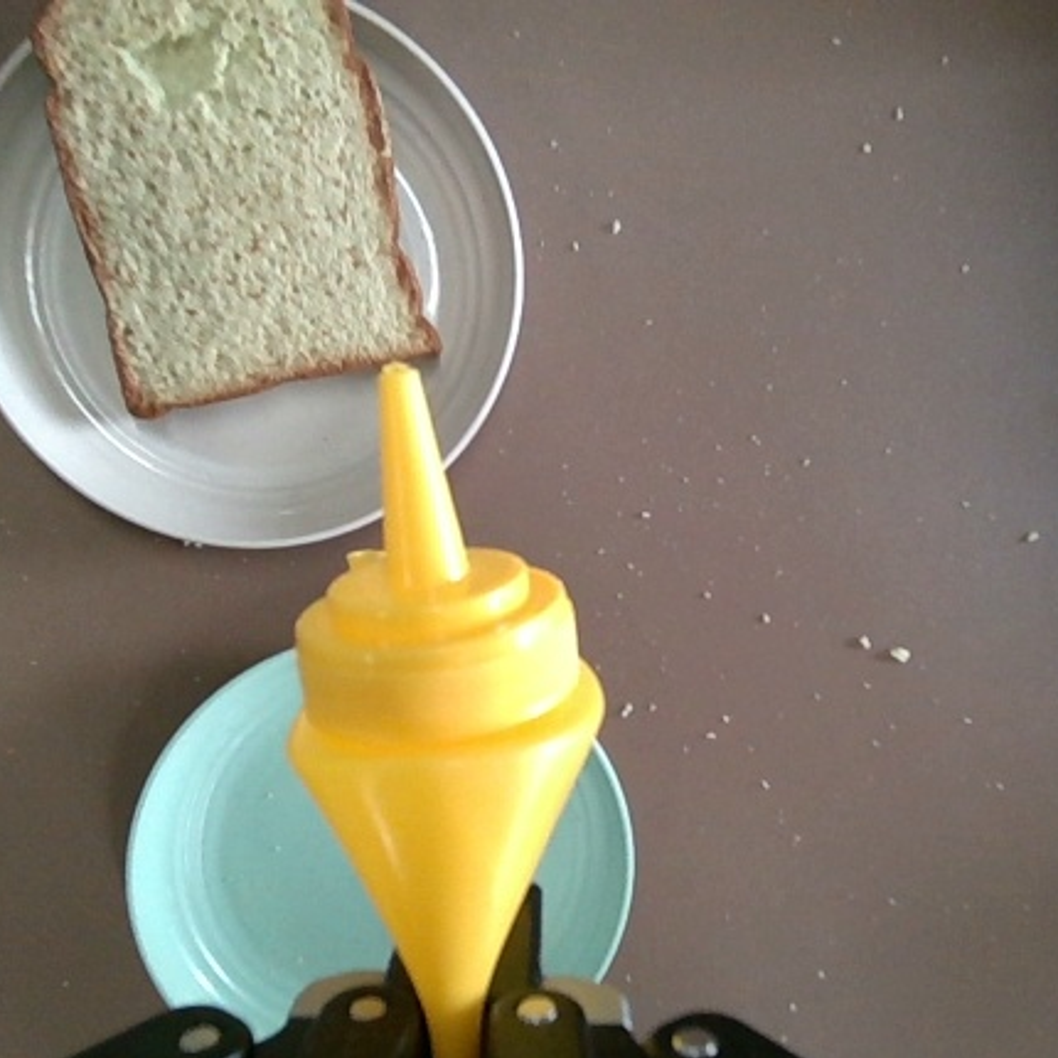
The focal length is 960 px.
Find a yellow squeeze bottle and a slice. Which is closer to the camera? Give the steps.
Yellow squeeze bottle: at (453, 702), depth ≈ 12.5 cm
Slice: at (220, 129), depth ≈ 31.6 cm
Compare the depths: 12.5 < 31.6
Answer: yellow squeeze bottle
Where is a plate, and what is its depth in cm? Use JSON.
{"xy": [269, 468], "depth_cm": 35.9}
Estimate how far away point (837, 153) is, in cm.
37.9
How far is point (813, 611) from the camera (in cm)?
40.6
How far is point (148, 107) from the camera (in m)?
0.31
